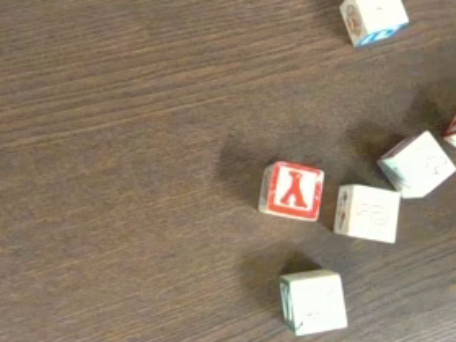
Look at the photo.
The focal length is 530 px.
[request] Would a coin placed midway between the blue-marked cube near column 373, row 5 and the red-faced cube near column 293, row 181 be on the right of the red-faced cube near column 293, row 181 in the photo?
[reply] yes
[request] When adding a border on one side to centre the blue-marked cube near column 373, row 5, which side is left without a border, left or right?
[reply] left
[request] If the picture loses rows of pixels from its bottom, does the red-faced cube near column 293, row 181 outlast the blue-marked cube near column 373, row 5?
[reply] no
